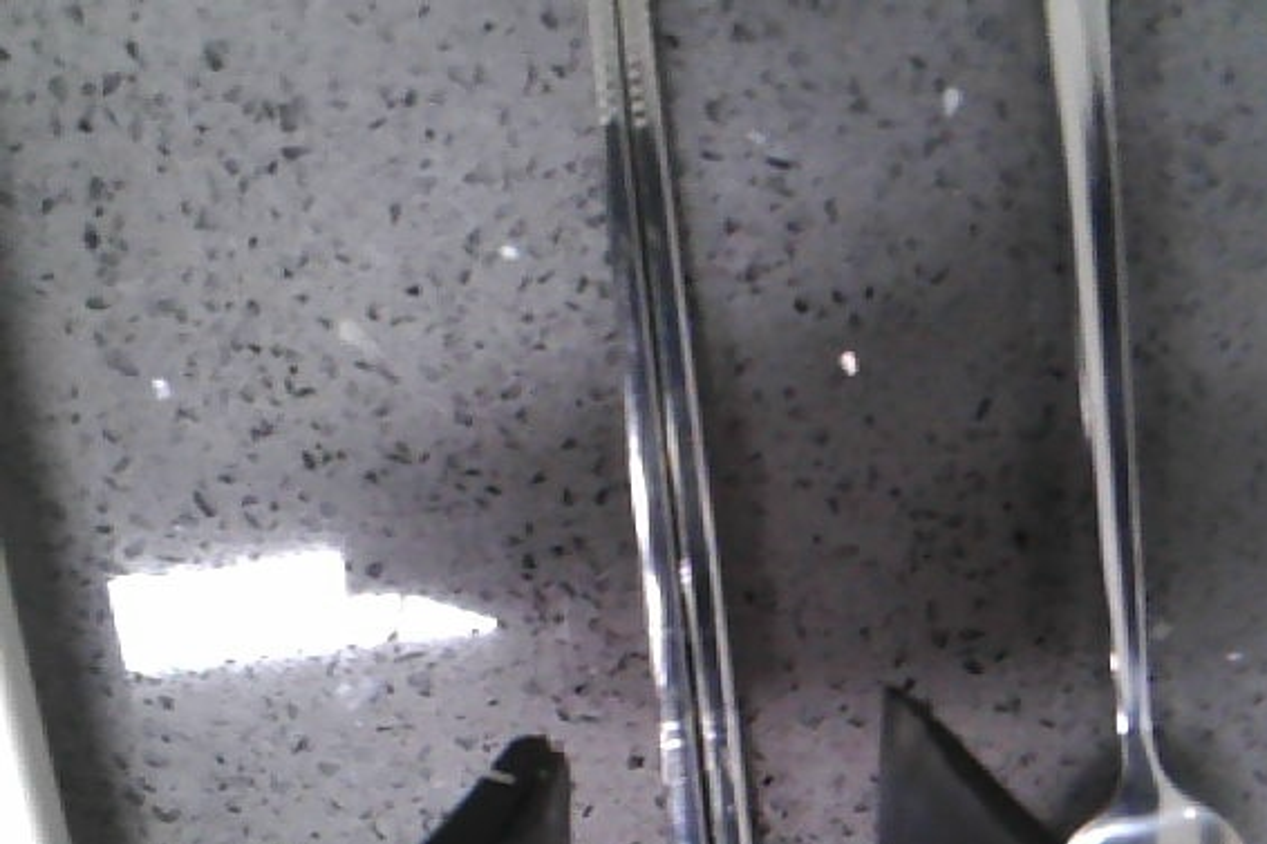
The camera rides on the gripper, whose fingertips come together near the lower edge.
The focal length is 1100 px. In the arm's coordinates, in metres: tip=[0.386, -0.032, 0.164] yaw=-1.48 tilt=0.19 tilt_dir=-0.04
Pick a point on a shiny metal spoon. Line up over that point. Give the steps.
Shiny metal spoon: at (1156, 840)
Where the gripper would land: (725, 669)
Gap right in the picture ≈ 0.066 m
Gap up in the picture ≈ -0.029 m
Picture right, in the arm's axes = (cos(yaw), sin(yaw)) = (cos(-1.48), sin(-1.48)) = (0.091, -0.996)
Picture up, in the arm's axes = (-sin(yaw), cos(yaw)) = (0.996, 0.091)
Move = gap right · picture right + gap up · picture up = 0.066 · (0.091, -0.996) + (-0.029) · (0.996, 0.091) = (-0.023, -0.068) m
Target = tip + move = (0.386, -0.032) + (-0.023, -0.068) = (0.363, -0.100) m
Length of the move = √((-0.023)² + (-0.068)²) = 0.072 m
Lined up before moving (within 0.02 m)? 0.072 ≥ 0.02, so no
